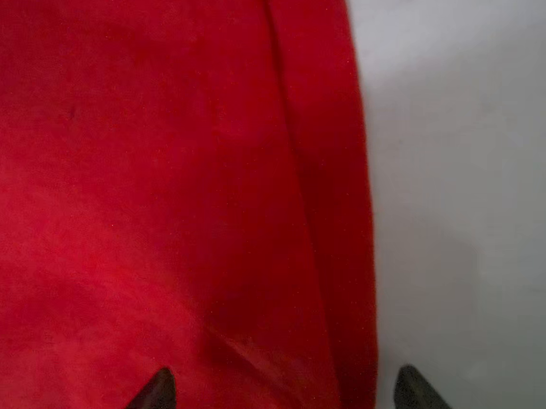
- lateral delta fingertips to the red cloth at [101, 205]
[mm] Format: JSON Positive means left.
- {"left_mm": 53}
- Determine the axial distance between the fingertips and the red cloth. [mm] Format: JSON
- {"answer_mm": 22}
